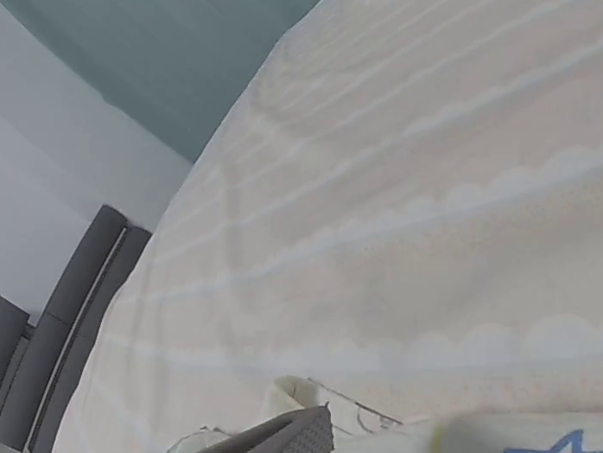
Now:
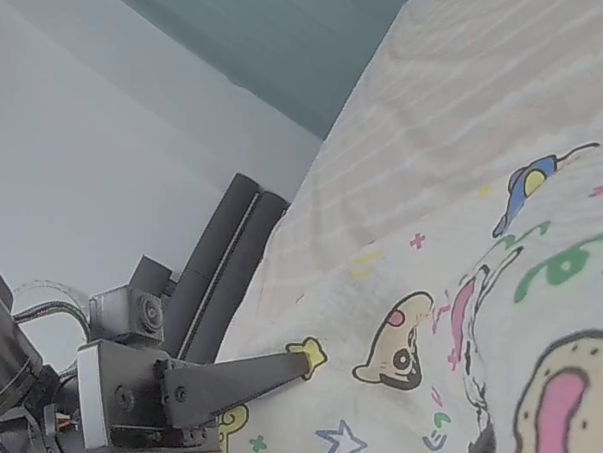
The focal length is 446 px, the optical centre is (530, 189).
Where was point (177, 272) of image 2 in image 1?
[35, 316]
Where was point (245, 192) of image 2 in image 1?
[112, 225]
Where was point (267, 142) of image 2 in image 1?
[138, 171]
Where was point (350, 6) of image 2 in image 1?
[232, 27]
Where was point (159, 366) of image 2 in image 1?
moved
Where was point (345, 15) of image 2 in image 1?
[226, 37]
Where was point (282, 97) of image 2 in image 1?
[157, 120]
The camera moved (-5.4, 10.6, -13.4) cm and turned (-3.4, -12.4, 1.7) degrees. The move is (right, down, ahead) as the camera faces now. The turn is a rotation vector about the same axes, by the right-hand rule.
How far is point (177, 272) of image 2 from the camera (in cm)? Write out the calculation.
Match in image 1: (35, 316)
Lens distortion: too large to triangulate
Depth ≈ 189.1 cm
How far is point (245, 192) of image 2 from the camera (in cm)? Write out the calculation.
Match in image 1: (112, 225)
Lens distortion: too large to triangulate
Depth ≈ 220.0 cm
